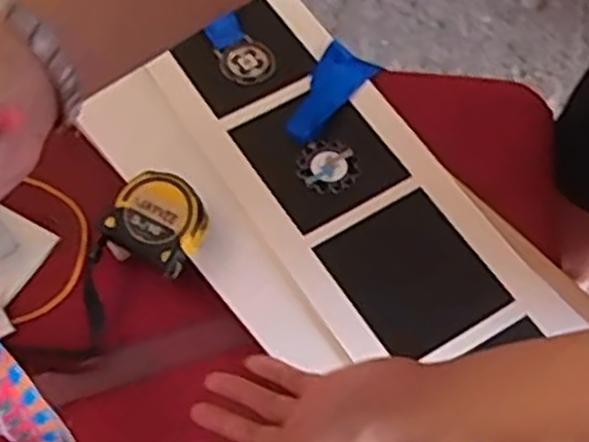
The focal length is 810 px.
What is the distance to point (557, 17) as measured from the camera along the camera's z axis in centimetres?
171.7

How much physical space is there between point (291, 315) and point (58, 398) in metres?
0.19

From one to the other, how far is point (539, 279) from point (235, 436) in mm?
250

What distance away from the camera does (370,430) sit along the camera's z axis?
422mm

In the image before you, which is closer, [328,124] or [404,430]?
[404,430]

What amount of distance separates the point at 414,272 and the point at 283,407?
16.3cm

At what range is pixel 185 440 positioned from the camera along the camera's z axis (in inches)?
21.76

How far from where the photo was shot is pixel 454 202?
0.64m

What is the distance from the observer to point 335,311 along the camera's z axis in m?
0.60

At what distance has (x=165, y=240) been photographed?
0.58m

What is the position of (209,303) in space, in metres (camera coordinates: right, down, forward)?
(-0.063, 0.062, 0.596)

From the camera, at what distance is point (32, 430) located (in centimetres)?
42.2

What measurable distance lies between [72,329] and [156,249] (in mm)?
86

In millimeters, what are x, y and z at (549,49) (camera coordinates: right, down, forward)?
(514, -339, 1669)

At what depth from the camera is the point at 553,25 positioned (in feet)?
5.60

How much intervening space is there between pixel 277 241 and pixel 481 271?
0.514ft

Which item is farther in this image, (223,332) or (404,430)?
(223,332)

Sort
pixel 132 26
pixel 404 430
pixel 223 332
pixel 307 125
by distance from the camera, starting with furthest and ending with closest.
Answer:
1. pixel 307 125
2. pixel 223 332
3. pixel 404 430
4. pixel 132 26

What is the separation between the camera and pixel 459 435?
16.12 inches

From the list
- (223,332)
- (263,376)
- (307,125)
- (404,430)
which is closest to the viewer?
(404,430)

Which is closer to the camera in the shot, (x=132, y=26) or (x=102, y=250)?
(x=132, y=26)

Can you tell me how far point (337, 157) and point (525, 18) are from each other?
4.005 feet

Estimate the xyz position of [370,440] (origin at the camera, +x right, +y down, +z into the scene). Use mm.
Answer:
(41, 118, 424)
